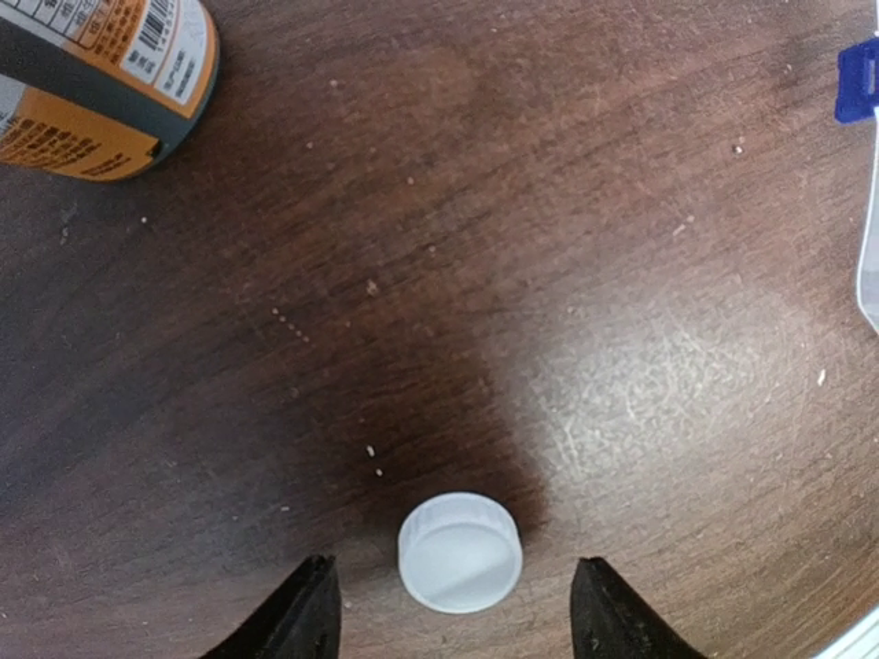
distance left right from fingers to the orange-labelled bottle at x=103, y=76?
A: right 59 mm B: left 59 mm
B: left 59 mm
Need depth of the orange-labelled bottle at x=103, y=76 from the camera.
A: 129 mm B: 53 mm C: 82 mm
B: 53 mm
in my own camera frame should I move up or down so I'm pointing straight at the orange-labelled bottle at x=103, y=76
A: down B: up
B: up
